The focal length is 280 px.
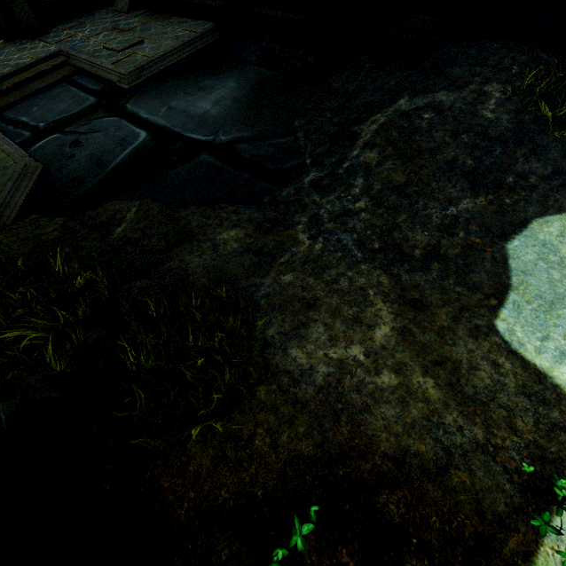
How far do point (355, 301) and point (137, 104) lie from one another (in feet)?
22.5

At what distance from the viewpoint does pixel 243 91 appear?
20.6 feet

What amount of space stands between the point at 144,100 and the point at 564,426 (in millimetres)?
8688

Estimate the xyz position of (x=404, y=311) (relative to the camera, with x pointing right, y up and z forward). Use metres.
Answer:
(1.24, -0.30, 2.90)

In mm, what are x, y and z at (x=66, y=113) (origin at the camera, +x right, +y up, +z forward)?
(-5058, 3976, 6651)

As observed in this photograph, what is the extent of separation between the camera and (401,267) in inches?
130

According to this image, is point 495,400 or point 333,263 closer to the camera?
point 495,400

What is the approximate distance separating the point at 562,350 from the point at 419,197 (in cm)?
222

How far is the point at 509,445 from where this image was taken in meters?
2.09

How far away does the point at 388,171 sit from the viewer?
4.02 m

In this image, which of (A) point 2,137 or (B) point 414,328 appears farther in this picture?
(A) point 2,137

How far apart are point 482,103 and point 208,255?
4369 mm

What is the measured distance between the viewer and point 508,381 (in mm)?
2374

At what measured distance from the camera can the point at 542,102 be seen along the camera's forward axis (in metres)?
3.48

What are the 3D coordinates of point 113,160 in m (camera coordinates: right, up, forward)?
(-3.24, 2.34, 5.42)

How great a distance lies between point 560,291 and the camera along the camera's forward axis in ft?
9.21

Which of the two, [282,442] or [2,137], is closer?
[282,442]

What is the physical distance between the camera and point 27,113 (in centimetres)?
684

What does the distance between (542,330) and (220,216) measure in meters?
3.98

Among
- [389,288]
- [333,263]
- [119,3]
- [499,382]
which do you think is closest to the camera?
[499,382]

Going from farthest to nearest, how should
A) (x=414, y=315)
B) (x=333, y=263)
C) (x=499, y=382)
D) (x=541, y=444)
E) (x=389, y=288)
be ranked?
(x=333, y=263) > (x=389, y=288) > (x=414, y=315) > (x=499, y=382) > (x=541, y=444)

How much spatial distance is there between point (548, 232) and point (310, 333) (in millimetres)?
2952

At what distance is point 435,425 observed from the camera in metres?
2.19
